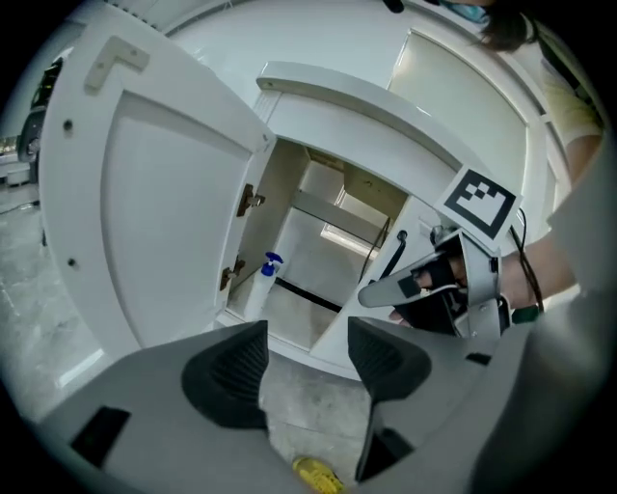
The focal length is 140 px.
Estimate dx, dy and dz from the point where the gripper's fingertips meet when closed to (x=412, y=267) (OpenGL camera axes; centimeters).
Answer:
(9.2, 3.4, -1.3)

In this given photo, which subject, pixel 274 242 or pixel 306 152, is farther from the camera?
pixel 274 242

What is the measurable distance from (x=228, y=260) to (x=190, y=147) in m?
0.23

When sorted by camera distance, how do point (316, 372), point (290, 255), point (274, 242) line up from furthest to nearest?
point (290, 255) → point (274, 242) → point (316, 372)

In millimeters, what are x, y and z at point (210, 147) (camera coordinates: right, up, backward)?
(-113, 116, -129)

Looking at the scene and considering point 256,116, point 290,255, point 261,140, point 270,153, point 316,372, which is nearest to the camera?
point 256,116

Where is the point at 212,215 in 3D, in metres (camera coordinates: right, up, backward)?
(-0.143, 0.048, -0.191)

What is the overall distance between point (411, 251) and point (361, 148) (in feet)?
0.69

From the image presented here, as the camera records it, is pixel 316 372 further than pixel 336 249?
No

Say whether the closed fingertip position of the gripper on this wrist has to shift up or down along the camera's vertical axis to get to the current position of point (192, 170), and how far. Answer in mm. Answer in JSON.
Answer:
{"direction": "up", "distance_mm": 139}

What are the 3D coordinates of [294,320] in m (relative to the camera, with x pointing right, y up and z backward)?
(-0.046, -0.238, -0.443)

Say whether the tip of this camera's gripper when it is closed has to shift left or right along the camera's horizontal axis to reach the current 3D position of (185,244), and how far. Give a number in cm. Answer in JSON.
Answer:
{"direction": "left", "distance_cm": 17.4}

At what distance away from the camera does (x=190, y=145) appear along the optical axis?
105 mm

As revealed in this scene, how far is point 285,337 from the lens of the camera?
37.3 centimetres

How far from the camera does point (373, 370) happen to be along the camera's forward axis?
6.2cm

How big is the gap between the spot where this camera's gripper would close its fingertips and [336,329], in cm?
26.1

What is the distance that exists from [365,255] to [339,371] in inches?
21.58

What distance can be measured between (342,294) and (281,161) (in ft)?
2.41

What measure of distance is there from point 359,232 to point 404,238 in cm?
43.9

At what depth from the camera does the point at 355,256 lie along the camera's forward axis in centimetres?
74.5

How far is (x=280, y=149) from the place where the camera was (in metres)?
0.32

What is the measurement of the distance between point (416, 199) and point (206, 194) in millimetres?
335

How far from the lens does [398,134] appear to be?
0.628ft

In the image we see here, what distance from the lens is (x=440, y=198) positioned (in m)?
0.21

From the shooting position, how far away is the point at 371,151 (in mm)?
209

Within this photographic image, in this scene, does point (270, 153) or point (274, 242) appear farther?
point (274, 242)

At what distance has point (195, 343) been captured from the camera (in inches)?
1.62
